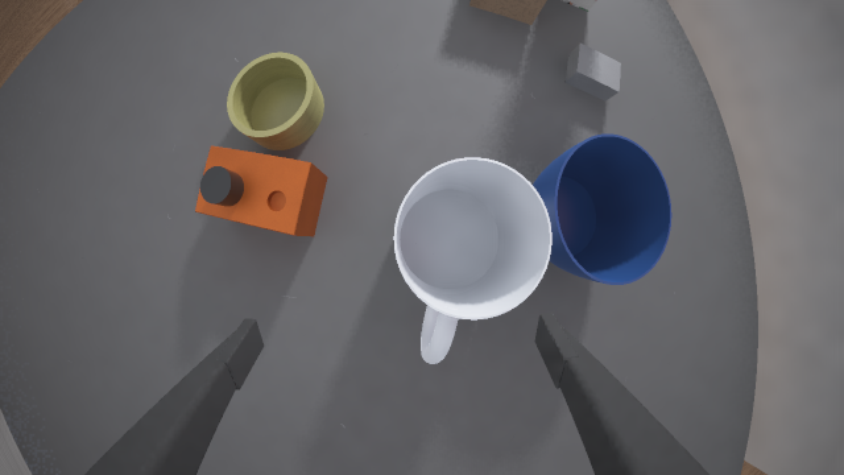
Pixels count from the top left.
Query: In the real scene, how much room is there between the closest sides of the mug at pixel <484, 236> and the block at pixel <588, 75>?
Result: Roughly 12.4 centimeters
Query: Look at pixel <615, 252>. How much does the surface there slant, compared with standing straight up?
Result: Roughly 9 deg
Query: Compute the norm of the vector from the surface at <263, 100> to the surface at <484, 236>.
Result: Roughly 18.9 centimeters
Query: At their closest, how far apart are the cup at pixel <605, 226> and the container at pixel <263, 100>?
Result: Roughly 14.7 centimeters
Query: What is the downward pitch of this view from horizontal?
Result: Roughly 86 deg
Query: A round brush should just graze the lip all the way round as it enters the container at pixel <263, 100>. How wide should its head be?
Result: Roughly 5.3 centimeters
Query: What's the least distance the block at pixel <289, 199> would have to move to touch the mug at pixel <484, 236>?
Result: Roughly 5.5 centimeters
